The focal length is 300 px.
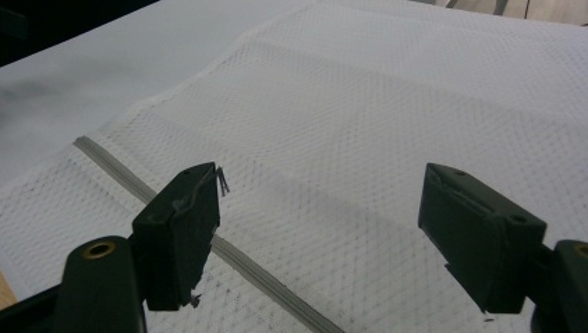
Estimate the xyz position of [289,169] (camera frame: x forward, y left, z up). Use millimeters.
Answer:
(233, 4, -2)

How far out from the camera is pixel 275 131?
26.6 cm

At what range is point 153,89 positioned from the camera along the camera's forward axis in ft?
1.104

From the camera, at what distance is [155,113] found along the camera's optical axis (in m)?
0.301

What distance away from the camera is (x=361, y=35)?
371mm

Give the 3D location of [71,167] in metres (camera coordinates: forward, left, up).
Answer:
(0.257, 0.190, -0.001)

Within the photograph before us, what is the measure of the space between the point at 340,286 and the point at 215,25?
0.408 m

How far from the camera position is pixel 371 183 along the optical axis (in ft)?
0.718

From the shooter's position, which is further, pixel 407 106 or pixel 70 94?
pixel 70 94

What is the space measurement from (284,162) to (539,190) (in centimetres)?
17.7

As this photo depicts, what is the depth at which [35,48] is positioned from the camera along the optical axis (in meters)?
0.454

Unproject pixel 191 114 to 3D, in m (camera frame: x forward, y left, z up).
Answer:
(0.293, 0.099, 0.050)

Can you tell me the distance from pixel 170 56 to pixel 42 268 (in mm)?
282

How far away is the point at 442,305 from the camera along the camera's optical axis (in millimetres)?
162

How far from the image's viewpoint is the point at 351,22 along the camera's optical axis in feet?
1.294

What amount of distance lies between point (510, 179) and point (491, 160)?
0.061ft

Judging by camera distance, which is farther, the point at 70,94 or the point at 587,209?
the point at 70,94

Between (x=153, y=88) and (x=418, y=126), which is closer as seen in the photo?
(x=418, y=126)

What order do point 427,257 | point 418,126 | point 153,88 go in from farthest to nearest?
1. point 153,88
2. point 418,126
3. point 427,257

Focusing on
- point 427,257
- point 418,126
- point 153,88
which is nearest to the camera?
point 427,257

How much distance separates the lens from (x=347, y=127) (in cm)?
26.0

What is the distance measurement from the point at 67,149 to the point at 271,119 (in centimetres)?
18.7

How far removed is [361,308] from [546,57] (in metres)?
0.321
